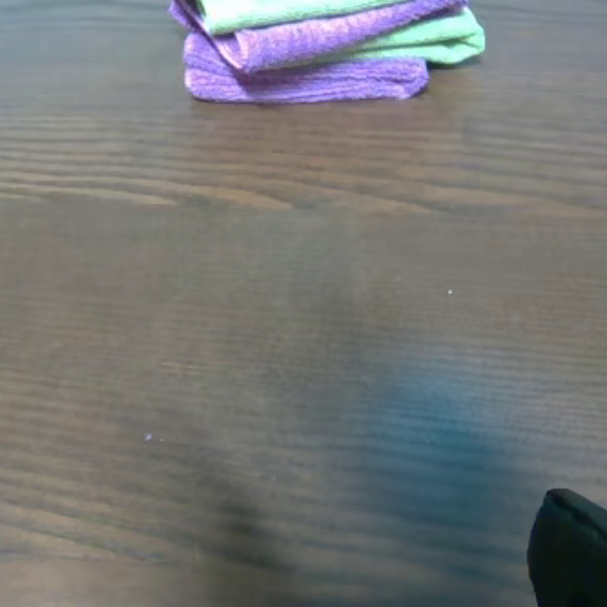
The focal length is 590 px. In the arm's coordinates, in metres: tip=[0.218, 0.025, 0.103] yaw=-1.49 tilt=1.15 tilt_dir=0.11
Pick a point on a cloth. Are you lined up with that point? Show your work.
Cloth: at (361, 79)
Where the gripper would land if lowered straight down: below the image
Error right in the image ≈ 0.061 m
Error up in the image ≈ 0.302 m
Image right, in the arm's axes = (cos(yaw), sin(yaw)) = (cos(-1.49), sin(-1.49)) = (0.081, -0.997)
Image up, in the arm's axes = (-sin(yaw), cos(yaw)) = (0.997, 0.081)
Move = error right * image right + error up * image up = 0.061 * (0.081, -0.997) + 0.302 * (0.997, 0.081) = (0.306, -0.036) m
New position = tip + move = (0.218, 0.025) + (0.306, -0.036) = (0.524, -0.011) m
Distance to move = sqrt(0.306^2 + (-0.036)^2) = 0.308 m
Lined up (within 0.02 m)? 0.308 >= 0.02, so no
